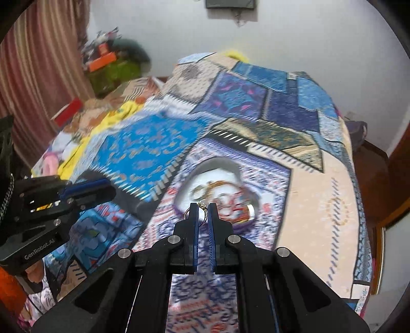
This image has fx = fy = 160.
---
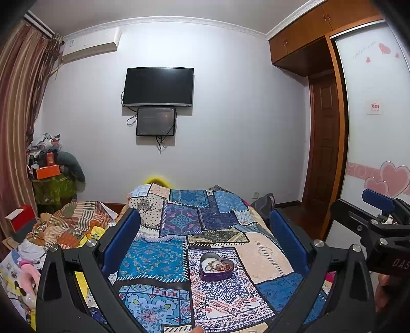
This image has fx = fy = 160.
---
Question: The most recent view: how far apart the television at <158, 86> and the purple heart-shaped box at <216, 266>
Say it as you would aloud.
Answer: One hundred fifty-eight centimetres

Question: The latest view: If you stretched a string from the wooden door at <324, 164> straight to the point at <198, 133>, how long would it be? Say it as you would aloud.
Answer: One hundred sixty-seven centimetres

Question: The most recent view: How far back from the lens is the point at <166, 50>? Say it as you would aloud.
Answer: One hundred forty-one centimetres

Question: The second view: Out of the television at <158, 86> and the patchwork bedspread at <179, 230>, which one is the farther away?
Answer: The television

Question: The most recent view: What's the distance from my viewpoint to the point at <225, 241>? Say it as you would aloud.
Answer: Fifty-four centimetres

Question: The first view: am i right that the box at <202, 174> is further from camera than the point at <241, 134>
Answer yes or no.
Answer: No

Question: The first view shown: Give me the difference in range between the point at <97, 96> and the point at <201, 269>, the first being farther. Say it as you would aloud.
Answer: One hundred twenty-four centimetres

